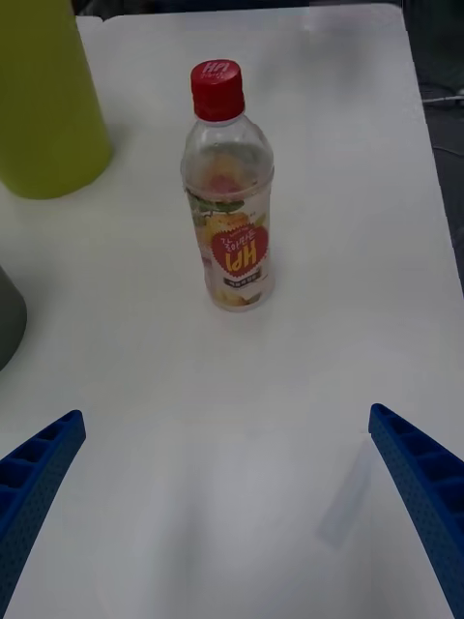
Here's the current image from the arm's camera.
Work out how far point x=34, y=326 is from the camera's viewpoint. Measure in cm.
39.4
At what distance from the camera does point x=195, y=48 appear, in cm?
68.9
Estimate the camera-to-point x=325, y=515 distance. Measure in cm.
27.9
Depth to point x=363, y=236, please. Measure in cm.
41.6
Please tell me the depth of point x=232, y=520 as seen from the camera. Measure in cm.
28.3
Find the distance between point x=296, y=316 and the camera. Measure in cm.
37.0
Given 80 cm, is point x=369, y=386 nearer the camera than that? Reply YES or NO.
YES
